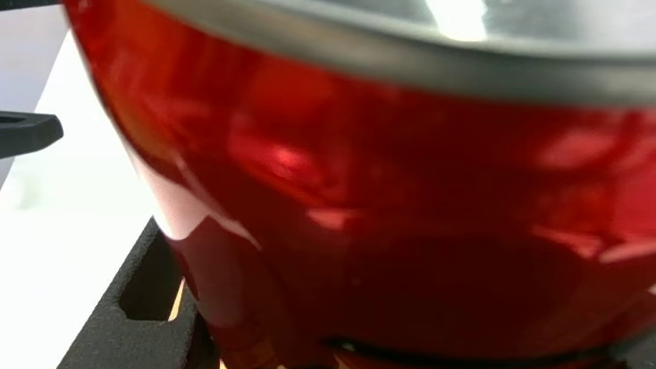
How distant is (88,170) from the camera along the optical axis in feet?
1.138

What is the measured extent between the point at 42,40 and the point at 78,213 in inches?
10.92

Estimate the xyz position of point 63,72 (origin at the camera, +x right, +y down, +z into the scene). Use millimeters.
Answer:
(-189, -80, 411)

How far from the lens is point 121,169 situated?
1.144 feet

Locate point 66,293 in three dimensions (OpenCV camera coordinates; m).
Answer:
(-0.132, 0.055, 0.294)

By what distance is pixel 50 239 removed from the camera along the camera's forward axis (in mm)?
314

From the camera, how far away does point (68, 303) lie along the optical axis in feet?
0.952

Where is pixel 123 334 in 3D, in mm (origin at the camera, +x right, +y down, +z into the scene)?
(-29, 21, 83)

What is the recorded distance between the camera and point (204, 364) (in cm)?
8.8

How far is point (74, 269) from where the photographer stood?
11.93 inches

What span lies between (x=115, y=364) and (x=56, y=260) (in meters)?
0.256

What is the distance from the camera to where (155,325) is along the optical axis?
0.277 ft

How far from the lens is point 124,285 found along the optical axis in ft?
0.303

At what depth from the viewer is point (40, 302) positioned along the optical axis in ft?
0.950
